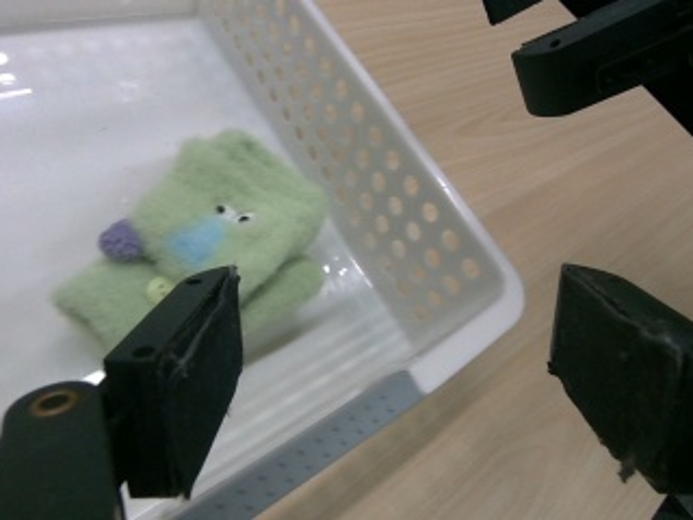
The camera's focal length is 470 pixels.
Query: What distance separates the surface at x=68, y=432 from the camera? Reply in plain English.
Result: Along the camera's viewing axis, the surface at x=68, y=432 is 6.1 cm out.
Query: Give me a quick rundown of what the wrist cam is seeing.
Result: A white plastic basket with holes in its side sits on a light wood-grain surface, with a fuzzy green knitted item lying inside it. Black gripper parts show at the left and right edges of the frame.
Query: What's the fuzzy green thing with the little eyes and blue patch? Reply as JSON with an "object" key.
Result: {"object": "fuzzy knitted item, possibly a glove or mitten"}
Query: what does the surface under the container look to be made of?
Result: Light wood or wood-look laminate
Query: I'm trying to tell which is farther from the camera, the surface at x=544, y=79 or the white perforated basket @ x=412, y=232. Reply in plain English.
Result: Ranking the surface at x=544, y=79 and the white perforated basket @ x=412, y=232 by depth, the farther comes out as the white perforated basket @ x=412, y=232.
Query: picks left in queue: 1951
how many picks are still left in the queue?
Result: There are 1951 picks left in the queue.
